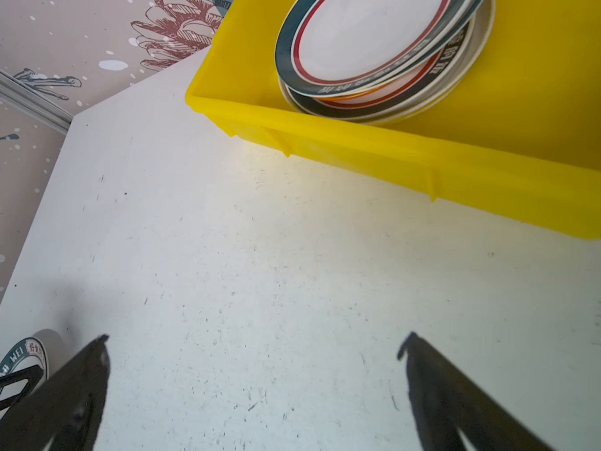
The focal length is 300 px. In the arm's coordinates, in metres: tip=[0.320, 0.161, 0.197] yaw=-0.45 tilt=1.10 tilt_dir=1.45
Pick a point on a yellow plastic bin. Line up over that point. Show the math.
Yellow plastic bin: pixel (562, 114)
Going straight down, the gripper lands at: (385, 364)
Error right in the image ≈ 0.163 m
Error up in the image ≈ 0.150 m
Image right, in the arm's axes = (cos(yaw), sin(yaw)) = (cos(-0.45), sin(-0.45)) = (0.900, -0.435)
Image up, in the arm's axes = (-sin(yaw), cos(yaw)) = (0.435, 0.900)
Move = error right × image right + error up × image up = 0.163 × (0.900, -0.435) + 0.150 × (0.435, 0.900) = (0.212, 0.064) m
Target = tip + move = (0.320, 0.161) + (0.212, 0.064) = (0.532, 0.225) m
Distance to move = √(0.212² + 0.064²) = 0.221 m
Lined up before moving (within 0.02 m)? 0.221 ≥ 0.02, so no
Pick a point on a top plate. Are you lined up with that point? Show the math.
Top plate: pixel (385, 5)
Going straight down, the gripper lands at: (385, 364)
Error right in the image ≈ 0.074 m
Error up in the image ≈ 0.268 m
Image right, in the arm's axes = (cos(yaw), sin(yaw)) = (cos(-0.45), sin(-0.45)) = (0.900, -0.435)
Image up, in the arm's axes = (-sin(yaw), cos(yaw)) = (0.435, 0.900)
Move = error right × image right + error up × image up = 0.074 × (0.900, -0.435) + 0.268 × (0.435, 0.900) = (0.183, 0.209) m
Target = tip + move = (0.320, 0.161) + (0.183, 0.209) = (0.503, 0.370) m
Distance to move = √(0.183² + 0.209²) = 0.278 m
Lined up (within 0.02 m)? 0.278 ≥ 0.02, so no
